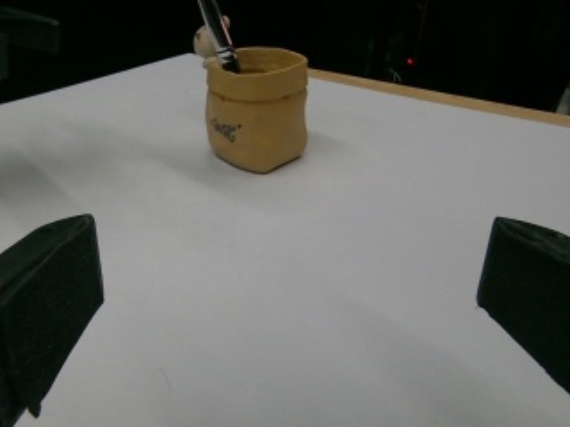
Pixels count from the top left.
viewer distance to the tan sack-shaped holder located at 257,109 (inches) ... 10.7
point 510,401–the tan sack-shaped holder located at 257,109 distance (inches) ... 8.4
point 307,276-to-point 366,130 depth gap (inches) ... 6.2
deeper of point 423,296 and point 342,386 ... point 423,296
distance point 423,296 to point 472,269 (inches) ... 1.4
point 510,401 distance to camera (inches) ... 6.0
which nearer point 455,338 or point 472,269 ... point 455,338
